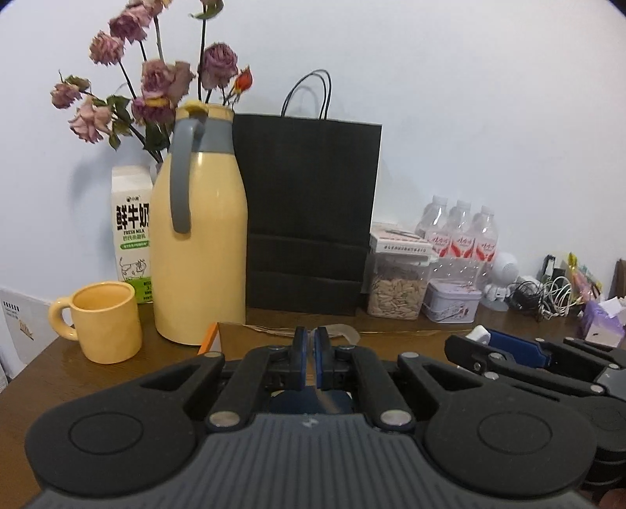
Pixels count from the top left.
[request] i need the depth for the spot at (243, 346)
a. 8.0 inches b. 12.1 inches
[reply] b
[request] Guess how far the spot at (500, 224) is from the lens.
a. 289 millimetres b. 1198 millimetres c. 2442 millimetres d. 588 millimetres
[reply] d
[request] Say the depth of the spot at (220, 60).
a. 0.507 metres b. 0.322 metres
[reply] b
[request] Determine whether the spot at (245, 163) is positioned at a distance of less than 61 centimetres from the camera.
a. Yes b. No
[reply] a
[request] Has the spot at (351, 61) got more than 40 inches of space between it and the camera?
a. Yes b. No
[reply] b
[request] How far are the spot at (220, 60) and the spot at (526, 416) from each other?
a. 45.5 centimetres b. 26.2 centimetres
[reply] a
